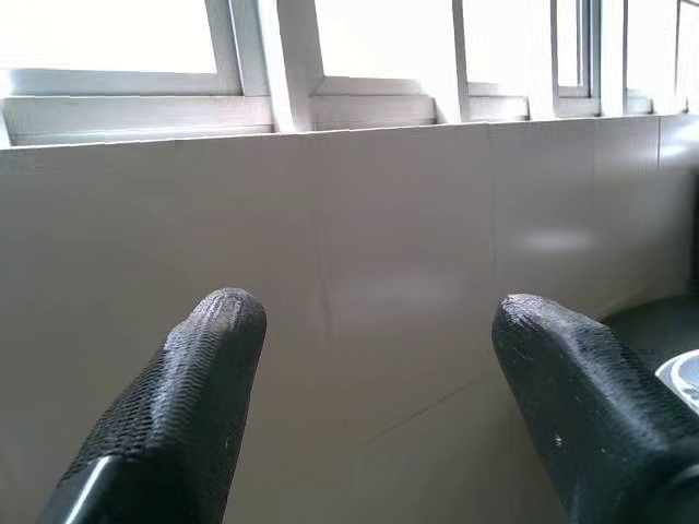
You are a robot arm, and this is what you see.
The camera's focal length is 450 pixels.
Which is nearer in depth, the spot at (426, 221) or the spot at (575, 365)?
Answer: The spot at (575, 365)
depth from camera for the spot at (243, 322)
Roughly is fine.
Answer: 86 millimeters
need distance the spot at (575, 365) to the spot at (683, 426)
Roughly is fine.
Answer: 16 millimeters
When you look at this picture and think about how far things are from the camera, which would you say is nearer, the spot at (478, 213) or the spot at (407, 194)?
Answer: The spot at (407, 194)
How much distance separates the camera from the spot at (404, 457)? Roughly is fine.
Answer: 383 millimeters
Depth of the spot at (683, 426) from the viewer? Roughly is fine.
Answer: 57 millimeters
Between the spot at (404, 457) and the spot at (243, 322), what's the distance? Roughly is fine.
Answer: 343 millimeters
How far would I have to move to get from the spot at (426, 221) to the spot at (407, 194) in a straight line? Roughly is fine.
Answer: 30 millimeters
